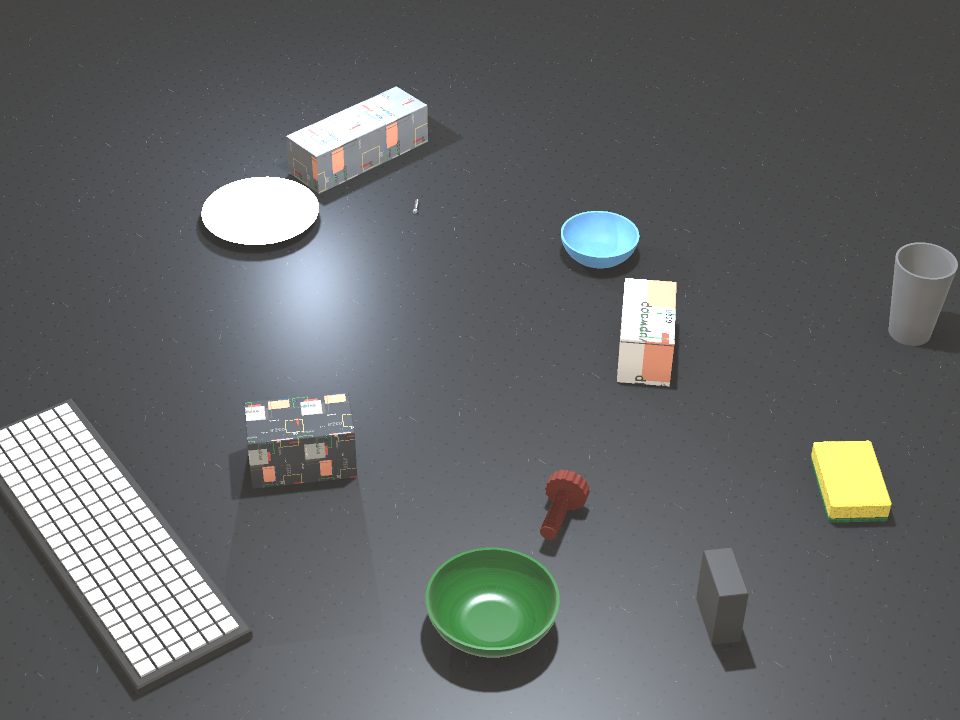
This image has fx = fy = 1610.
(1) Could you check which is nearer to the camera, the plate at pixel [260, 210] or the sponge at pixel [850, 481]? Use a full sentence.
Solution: In this photo, of the plate at pixel [260, 210] and the sponge at pixel [850, 481], the one closer to the camera is the sponge.
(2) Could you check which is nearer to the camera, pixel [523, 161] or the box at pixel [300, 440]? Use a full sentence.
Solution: In this photo, of pixel [523, 161] and the box at pixel [300, 440], the one closer to the camera is the box at pixel [300, 440].
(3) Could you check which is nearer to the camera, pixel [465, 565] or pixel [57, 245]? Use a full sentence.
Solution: In this photo, of pixel [465, 565] and pixel [57, 245], the one closer to the camera is pixel [465, 565].
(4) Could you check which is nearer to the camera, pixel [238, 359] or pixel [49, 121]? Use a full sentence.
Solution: In this photo, of pixel [238, 359] and pixel [49, 121], the one closer to the camera is pixel [238, 359].
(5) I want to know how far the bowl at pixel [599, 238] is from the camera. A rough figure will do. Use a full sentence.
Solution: The camera sees the bowl at pixel [599, 238] at a depth of 7 ft.
